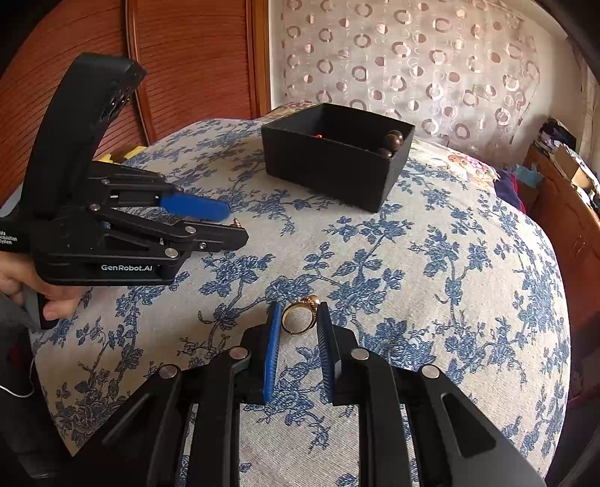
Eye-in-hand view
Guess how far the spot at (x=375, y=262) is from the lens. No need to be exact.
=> 6 inches
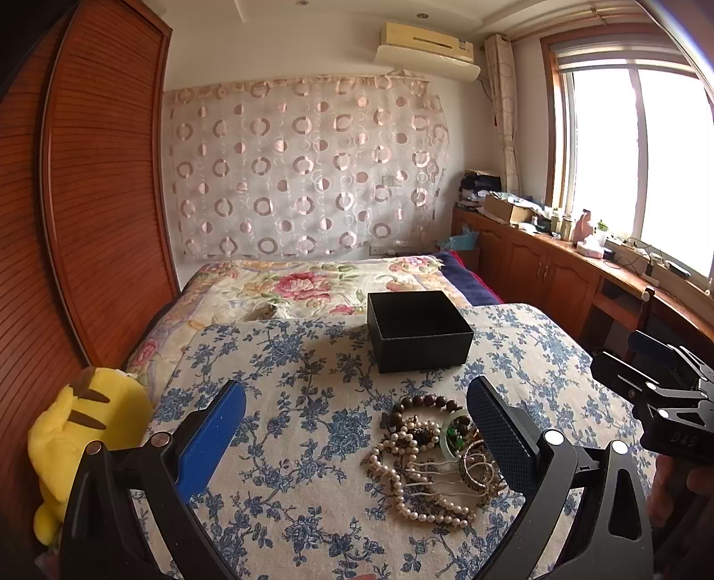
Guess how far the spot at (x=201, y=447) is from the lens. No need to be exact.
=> 3 inches
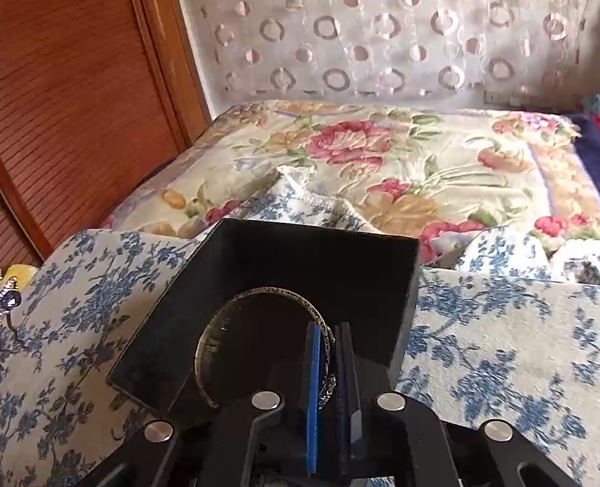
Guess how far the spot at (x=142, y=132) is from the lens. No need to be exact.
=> 42 inches
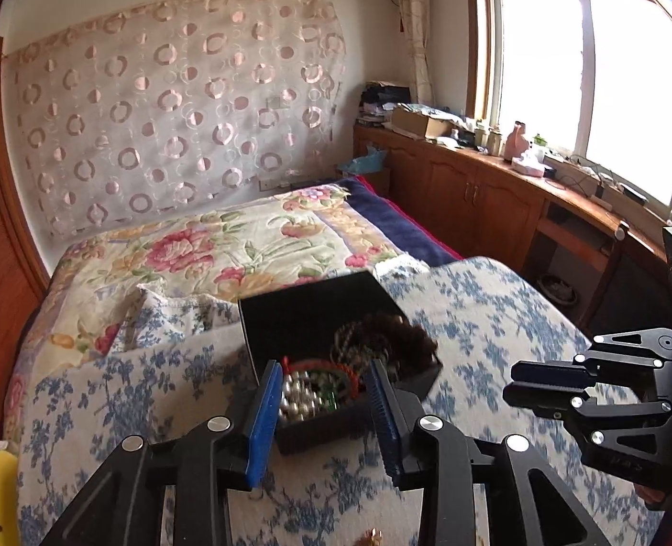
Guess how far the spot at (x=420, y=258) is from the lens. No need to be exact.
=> 37 inches
